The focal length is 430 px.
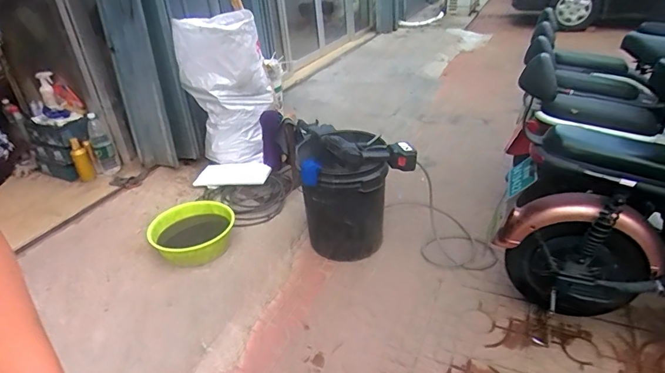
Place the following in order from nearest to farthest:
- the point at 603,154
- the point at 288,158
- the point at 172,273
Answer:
the point at 603,154 < the point at 172,273 < the point at 288,158

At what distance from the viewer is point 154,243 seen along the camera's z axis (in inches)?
63.59

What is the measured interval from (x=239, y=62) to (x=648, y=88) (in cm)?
171.4

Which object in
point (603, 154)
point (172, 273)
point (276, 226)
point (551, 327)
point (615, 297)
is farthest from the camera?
point (276, 226)

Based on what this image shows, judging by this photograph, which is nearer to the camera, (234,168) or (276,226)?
(276,226)

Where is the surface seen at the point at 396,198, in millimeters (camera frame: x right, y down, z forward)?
(305, 57, 2022)

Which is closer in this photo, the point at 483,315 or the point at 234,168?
the point at 483,315

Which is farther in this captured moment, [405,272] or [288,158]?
[288,158]

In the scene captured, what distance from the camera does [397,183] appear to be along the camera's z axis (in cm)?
203.1

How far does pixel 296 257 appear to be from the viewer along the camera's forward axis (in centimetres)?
173.4

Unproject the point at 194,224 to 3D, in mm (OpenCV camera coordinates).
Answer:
(-568, 158, 1750)

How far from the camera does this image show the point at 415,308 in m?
1.468

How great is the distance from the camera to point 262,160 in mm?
2103

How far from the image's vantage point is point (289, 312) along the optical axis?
1.459 m

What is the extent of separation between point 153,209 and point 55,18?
1.016m

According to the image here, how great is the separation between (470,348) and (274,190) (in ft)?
3.677

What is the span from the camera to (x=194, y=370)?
4.161 ft

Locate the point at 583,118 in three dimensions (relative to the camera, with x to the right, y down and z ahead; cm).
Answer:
(78.3, -21.2, 133.1)

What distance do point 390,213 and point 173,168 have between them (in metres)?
1.125

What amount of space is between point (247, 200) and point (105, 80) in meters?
0.917

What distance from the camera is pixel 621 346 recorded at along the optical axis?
130.1 cm

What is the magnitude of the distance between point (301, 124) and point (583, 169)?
3.711ft

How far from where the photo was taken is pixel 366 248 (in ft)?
5.479
